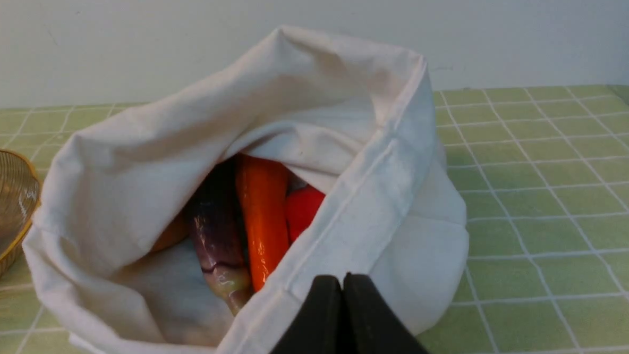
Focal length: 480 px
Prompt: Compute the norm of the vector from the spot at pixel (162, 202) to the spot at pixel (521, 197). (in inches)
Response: 12.0 inches.

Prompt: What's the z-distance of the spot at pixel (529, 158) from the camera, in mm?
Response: 476 millimetres.

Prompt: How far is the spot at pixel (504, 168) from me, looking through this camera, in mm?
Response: 462 millimetres.

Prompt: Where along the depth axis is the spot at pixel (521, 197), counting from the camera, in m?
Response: 0.426 metres.

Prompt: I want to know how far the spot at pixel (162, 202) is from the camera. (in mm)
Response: 295 millimetres.

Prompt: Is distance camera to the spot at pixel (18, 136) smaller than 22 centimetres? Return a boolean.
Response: False

